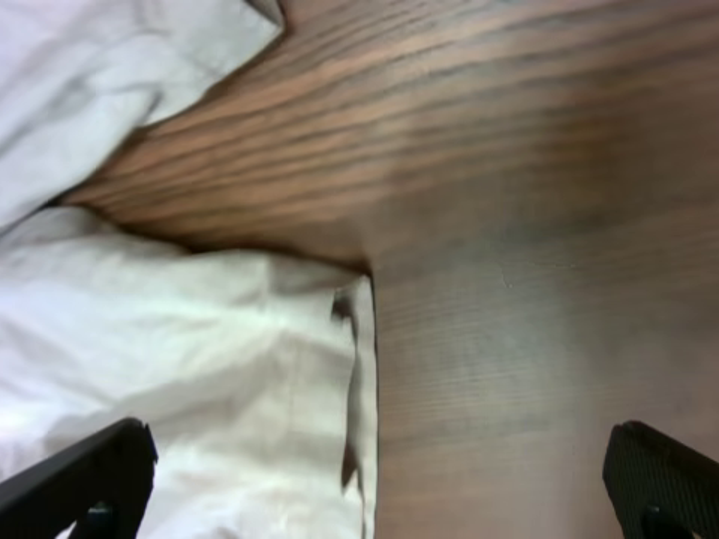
- more remote of the spot at (189, 36) and the spot at (668, 50): The spot at (189, 36)
- depth of the spot at (623, 29): 14 cm
- proximity winner the spot at (631, 473) vs the spot at (289, 169): The spot at (631, 473)
- sensor-to-spot at (493, 234) distance: 18 cm
- Euclidean distance the spot at (289, 169) to the spot at (189, 36): 6 cm
- distance the spot at (631, 473) to the spot at (623, 29): 12 cm
- camera depth of the spot at (198, 39): 18 cm
